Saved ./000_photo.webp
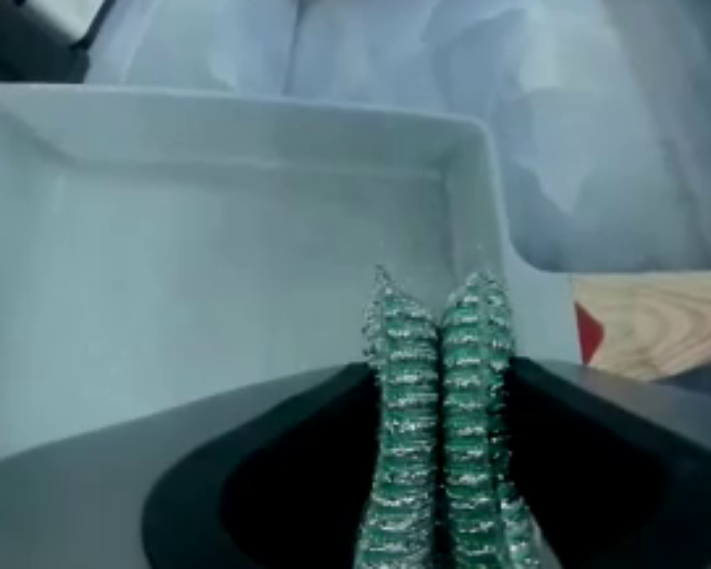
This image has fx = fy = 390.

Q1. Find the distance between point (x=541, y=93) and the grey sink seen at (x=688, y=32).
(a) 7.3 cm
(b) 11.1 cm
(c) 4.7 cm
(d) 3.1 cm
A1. b

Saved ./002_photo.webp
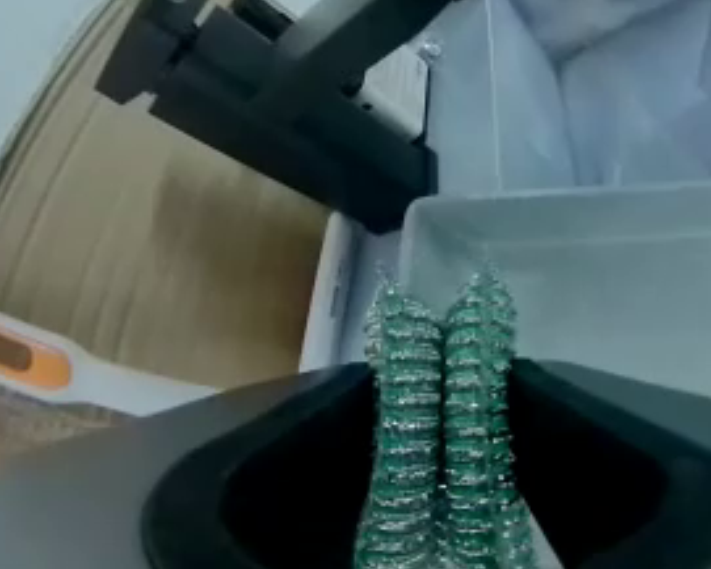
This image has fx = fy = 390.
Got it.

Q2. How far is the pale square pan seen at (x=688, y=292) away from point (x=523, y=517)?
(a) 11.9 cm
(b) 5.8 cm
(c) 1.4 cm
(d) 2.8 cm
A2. a

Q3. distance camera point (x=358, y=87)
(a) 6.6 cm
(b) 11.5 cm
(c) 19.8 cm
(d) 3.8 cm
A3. c

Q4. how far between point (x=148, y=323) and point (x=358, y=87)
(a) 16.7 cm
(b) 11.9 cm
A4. a

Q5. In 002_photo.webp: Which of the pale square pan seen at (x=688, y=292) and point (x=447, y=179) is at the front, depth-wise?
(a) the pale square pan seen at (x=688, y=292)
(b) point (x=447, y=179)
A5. a

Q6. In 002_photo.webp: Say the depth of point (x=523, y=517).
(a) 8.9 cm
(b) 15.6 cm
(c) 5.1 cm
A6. a

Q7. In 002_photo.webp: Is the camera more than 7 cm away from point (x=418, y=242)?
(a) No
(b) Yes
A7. b

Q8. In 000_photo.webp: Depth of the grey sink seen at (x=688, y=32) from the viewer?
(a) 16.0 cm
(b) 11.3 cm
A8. a

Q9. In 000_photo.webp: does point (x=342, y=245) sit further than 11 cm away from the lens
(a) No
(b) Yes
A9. b

